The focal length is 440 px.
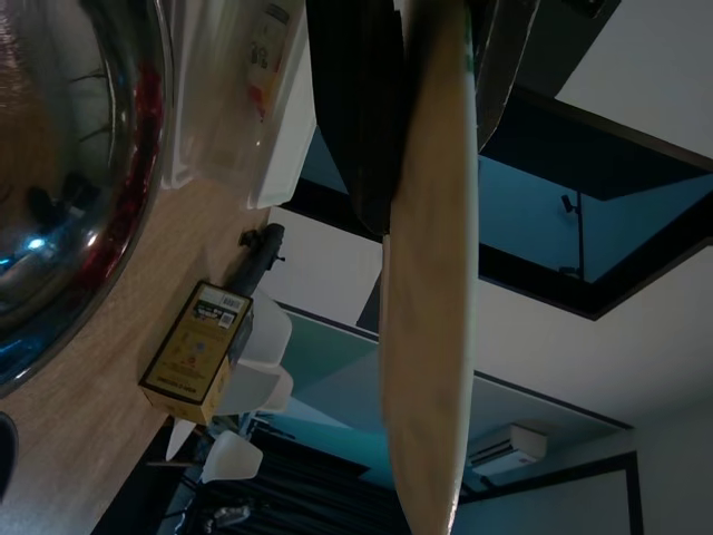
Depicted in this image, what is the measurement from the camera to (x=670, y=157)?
47.12 inches

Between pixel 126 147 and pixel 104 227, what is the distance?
38 millimetres

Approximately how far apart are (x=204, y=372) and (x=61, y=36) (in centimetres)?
37.5

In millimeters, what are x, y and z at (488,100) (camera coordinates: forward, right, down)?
(69, 21, -28)

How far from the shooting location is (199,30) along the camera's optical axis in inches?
9.39

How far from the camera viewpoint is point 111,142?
187 mm

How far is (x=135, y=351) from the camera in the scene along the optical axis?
41.9 cm

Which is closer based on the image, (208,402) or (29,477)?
(29,477)

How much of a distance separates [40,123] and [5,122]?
1.1cm

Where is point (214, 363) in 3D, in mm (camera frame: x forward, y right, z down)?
(483, -157, 96)

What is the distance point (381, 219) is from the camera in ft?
0.271

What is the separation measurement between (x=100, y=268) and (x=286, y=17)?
18.8cm

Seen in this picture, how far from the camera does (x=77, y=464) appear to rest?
37.9 centimetres

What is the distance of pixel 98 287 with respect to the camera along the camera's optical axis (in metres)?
0.203

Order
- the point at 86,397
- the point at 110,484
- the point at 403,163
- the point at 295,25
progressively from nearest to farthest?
1. the point at 403,163
2. the point at 295,25
3. the point at 86,397
4. the point at 110,484

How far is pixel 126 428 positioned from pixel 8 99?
0.394 meters

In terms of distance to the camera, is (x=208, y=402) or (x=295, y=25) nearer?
(x=295, y=25)

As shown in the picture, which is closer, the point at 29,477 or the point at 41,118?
the point at 41,118

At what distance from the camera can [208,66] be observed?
262mm

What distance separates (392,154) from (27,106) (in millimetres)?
169

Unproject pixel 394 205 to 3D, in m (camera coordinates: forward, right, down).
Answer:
(0.077, 0.007, -0.012)

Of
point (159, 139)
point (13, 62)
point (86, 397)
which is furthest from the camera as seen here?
point (86, 397)

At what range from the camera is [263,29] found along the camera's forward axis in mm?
278
